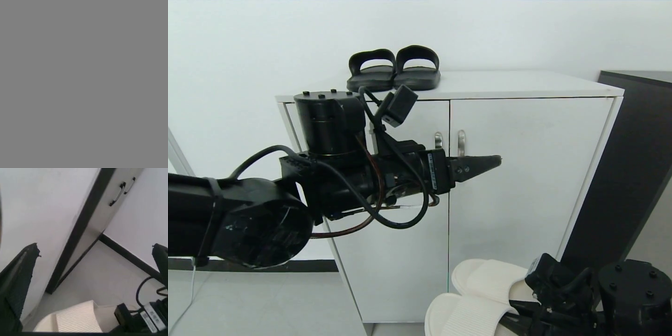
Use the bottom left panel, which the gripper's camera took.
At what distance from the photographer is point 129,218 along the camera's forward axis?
1.060 meters

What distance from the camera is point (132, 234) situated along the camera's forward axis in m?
1.119

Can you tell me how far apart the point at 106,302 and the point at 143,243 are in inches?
20.51

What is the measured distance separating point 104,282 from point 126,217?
48.1 cm

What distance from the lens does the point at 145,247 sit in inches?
45.17

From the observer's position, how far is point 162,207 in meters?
0.981

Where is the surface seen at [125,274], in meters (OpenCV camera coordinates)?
(0.319, 0.174, 1.159)

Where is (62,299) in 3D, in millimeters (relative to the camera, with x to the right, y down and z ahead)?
(-124, 278, 873)

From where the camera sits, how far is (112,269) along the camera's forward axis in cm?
116.7

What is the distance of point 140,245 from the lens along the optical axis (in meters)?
1.160

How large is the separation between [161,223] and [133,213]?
0.662 ft

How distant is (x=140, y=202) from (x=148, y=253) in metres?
0.395

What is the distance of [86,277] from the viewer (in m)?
1.036

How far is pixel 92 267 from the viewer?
1105 millimetres

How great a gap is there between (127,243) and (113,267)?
213 millimetres

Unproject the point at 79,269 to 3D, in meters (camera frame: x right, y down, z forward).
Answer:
(-0.031, 0.119, 1.023)

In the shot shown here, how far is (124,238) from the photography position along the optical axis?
115.6cm

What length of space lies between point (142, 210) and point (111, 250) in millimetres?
389
